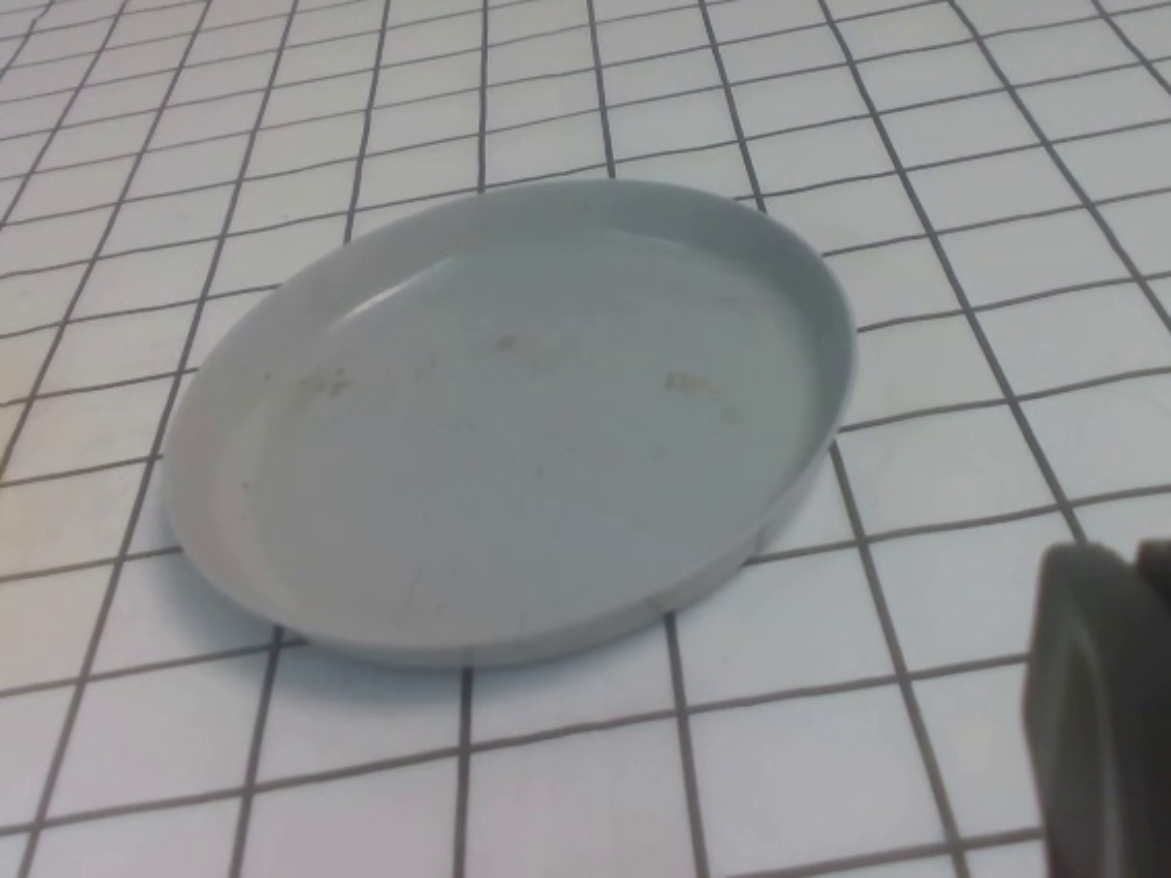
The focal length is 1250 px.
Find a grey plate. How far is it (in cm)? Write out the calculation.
Pixel: (517, 424)
Edge pixels: (172, 519), (854, 333)
Span in pixels = sqrt((854 - 172)^2 + (519 - 333)^2) = 707 px
Actual span: about 19.3 cm
Depth = focal length * actual span / span in pixels = 1250 * 19.3 / 707 = 34.1 cm
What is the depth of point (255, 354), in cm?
40.1
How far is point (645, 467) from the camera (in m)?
0.345
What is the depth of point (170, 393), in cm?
42.3
